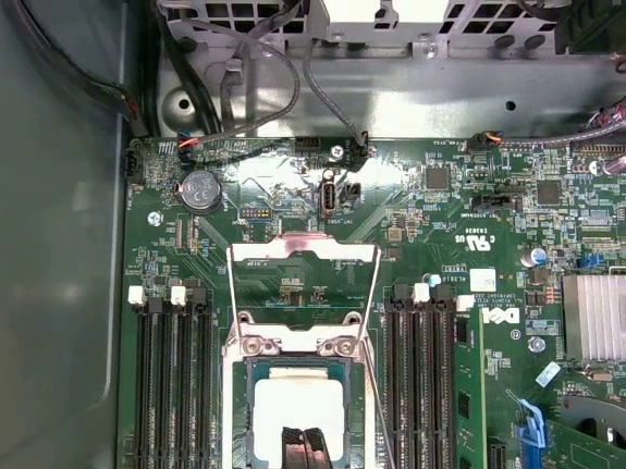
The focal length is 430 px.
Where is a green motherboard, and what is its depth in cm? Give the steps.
Location: (475, 236)
Opposite edges: (121, 322), (566, 331)
Size in pixels = sqrt((566 - 121)^2 + (331 - 322)^2) = 445 px
Physical size: about 22.6 cm
Depth = focal length * physical size / size in pixels = 430 * 22.6 / 445 = 21.8 cm
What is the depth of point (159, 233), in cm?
22.3
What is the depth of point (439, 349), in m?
0.211
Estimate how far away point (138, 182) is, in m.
0.225
